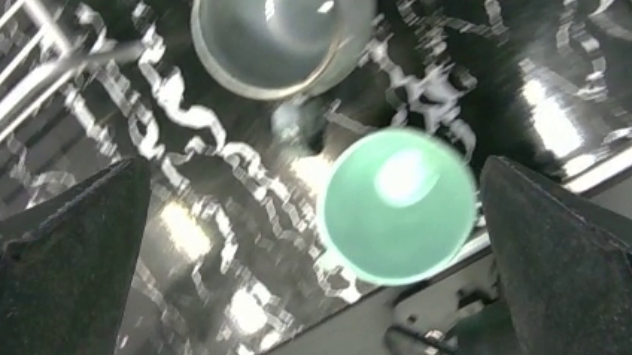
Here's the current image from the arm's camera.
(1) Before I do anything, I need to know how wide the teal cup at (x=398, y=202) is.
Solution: 3.3 inches
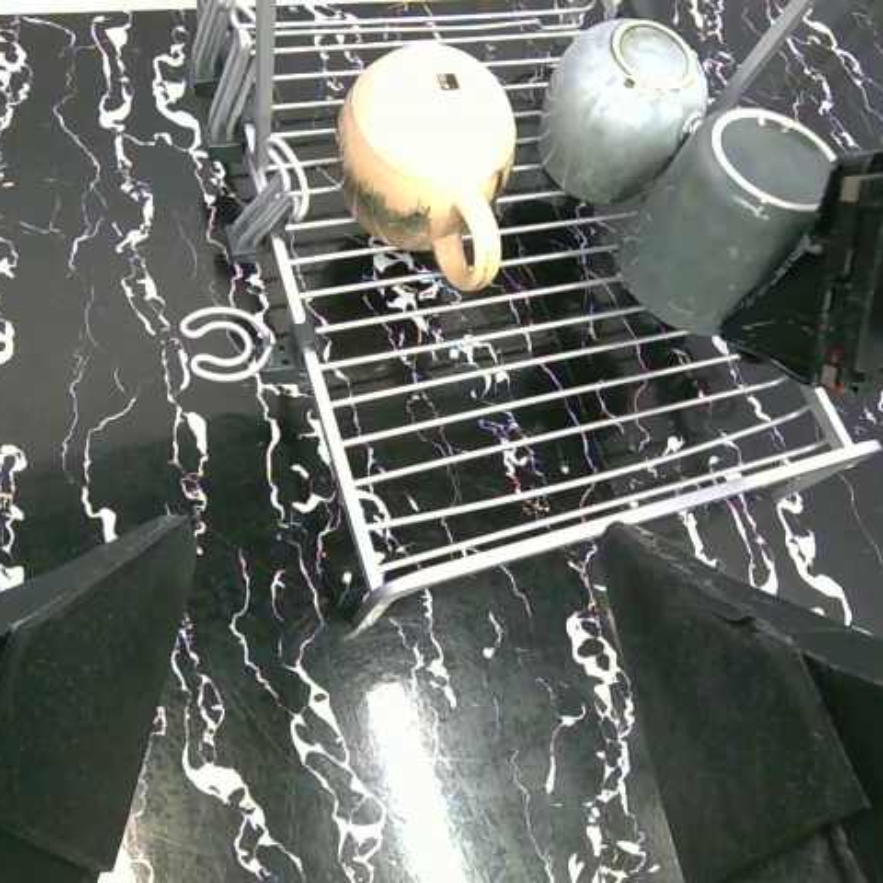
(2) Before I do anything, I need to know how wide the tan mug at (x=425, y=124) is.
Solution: 3.6 inches
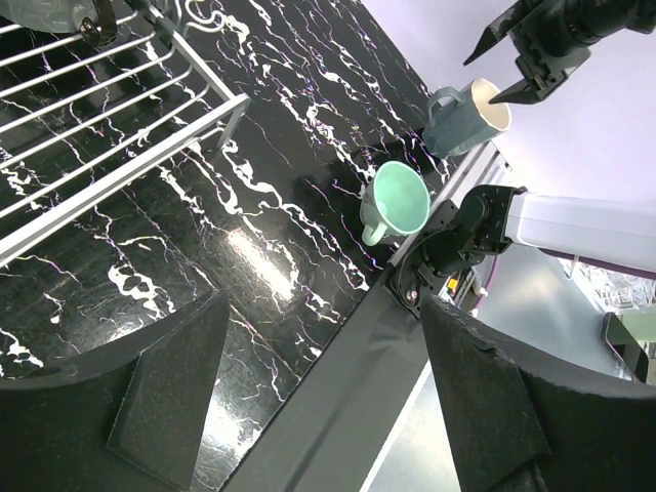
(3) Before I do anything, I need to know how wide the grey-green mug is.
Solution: 4.3 inches
